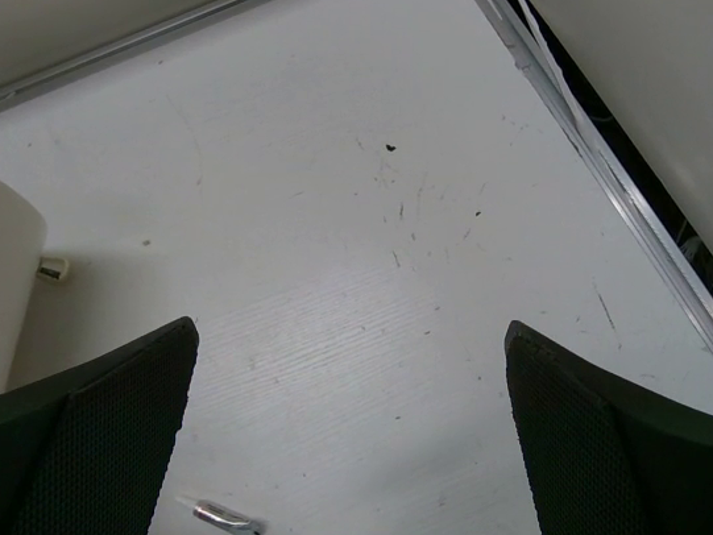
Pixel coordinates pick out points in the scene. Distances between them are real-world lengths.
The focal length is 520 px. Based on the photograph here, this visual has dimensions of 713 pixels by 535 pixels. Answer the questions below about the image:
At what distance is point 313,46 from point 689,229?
40.7 cm

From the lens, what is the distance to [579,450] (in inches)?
3.73

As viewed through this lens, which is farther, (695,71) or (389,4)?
(389,4)

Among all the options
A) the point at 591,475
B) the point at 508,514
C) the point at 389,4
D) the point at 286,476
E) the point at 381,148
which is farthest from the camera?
the point at 389,4

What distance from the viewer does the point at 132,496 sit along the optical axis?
0.364 feet

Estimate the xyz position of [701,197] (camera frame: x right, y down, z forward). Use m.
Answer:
(0.298, -0.061, 0.434)

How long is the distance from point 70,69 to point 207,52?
159mm

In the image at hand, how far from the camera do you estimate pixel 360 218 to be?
0.456 meters

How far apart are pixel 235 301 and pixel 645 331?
1.092 feet

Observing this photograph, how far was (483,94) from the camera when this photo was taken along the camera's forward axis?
0.484m

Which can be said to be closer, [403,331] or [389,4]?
[403,331]

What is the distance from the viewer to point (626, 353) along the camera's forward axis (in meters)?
0.388

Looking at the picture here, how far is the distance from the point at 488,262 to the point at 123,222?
0.335 meters

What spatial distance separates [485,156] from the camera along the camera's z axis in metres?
0.462

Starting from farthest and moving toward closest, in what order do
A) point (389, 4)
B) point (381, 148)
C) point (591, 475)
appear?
point (389, 4), point (381, 148), point (591, 475)

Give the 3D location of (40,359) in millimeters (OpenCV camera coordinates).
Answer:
(-274, 79, 450)

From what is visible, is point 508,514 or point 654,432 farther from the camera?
point 508,514

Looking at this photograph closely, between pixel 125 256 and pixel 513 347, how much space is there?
42.0 cm

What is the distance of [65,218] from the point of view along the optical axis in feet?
1.628

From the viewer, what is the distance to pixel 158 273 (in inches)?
18.24

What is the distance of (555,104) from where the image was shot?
0.478m

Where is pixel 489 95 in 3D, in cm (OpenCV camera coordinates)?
(12.5, -16.2, 48.3)

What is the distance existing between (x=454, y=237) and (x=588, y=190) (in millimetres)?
124
